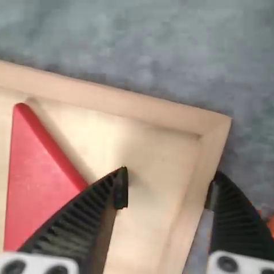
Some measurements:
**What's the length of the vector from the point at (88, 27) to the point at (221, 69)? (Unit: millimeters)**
69 mm

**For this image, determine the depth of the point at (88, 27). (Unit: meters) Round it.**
0.13 m

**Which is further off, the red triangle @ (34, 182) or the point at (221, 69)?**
the red triangle @ (34, 182)

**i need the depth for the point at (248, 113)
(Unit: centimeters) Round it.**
13 cm

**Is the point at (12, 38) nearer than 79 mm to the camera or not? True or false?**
false

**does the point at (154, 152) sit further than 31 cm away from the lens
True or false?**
false

